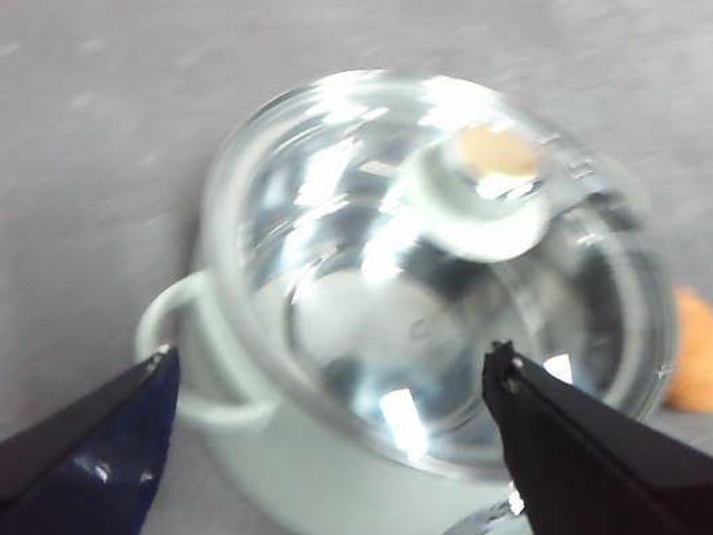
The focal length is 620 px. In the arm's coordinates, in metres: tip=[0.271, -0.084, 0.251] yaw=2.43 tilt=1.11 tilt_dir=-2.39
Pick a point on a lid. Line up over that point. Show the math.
Lid: pixel (433, 282)
Spot straight below the gripper: below the image
Gap right in the image ~ 0.119 m
Gap up in the image ~ 0.211 m
Image right, in the arm's axes = (cos(yaw), sin(yaw)) = (cos(2.43), sin(2.43)) = (-0.757, 0.653)
Image up, in the arm's axes = (-sin(yaw), cos(yaw)) = (-0.653, -0.757)
Move = gap right * image right + gap up * image up = 0.119 * (-0.757, 0.653) + 0.211 * (-0.653, -0.757) = (-0.228, -0.082) m
Target = tip + move = (0.271, -0.084) + (-0.228, -0.082) = (0.043, -0.166) m
Length of the move = sqrt((-0.228)**2 + (-0.082)**2) = 0.242 m
Lined up before the move (within 0.02 m)? 0.242 >= 0.02, so no
